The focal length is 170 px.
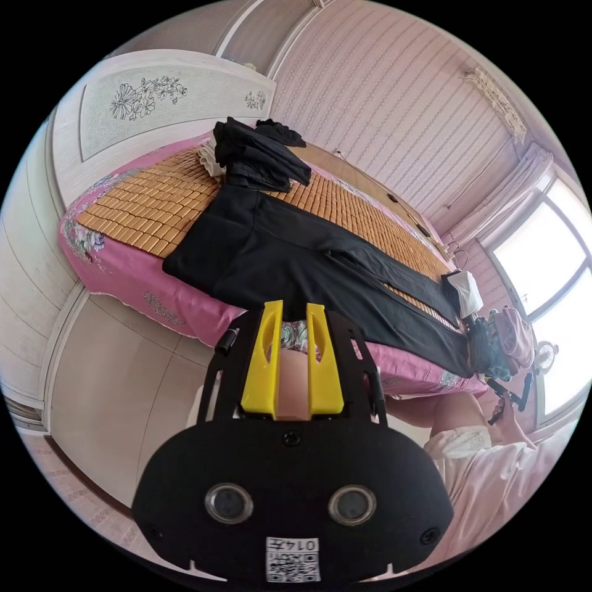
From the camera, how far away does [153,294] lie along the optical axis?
0.952 ft

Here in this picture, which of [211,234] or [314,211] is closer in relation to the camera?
[211,234]

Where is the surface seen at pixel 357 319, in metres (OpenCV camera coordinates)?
(0.129, 0.039, 0.359)

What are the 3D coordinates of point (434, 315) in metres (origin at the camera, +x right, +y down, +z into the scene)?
(0.525, 0.052, 0.543)

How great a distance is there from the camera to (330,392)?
0.065m

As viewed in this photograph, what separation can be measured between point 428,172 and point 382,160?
0.570 metres

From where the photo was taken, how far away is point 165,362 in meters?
0.570

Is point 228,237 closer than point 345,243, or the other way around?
point 228,237

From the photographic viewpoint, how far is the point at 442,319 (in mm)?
563

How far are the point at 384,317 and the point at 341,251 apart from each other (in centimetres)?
19.2

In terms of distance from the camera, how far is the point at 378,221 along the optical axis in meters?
0.758

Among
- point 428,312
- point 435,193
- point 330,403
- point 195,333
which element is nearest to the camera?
point 330,403

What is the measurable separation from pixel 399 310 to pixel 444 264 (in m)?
1.067

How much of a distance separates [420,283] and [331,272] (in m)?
0.482

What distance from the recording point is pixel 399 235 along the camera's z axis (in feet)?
2.597

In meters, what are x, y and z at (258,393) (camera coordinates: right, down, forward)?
(-0.016, 0.037, 0.064)

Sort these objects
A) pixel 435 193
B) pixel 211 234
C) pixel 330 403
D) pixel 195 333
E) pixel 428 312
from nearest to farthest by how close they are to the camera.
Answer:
pixel 330 403
pixel 211 234
pixel 195 333
pixel 428 312
pixel 435 193

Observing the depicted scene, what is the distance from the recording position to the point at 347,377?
71mm

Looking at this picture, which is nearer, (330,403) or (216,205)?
(330,403)

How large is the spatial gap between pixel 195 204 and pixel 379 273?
54.1 centimetres

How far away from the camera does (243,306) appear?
0.923 feet

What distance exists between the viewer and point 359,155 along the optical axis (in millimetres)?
1396

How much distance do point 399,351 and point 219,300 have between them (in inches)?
16.56
